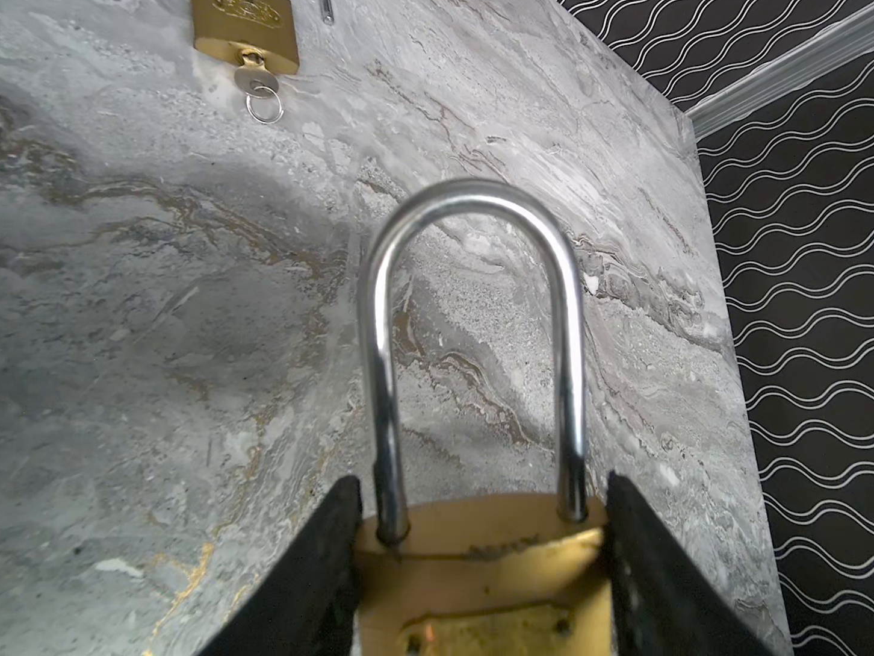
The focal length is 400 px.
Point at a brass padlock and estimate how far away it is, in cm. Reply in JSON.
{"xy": [460, 597], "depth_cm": 6.7}
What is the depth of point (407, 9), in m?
0.304
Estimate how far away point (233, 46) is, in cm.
20.2
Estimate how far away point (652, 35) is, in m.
0.550
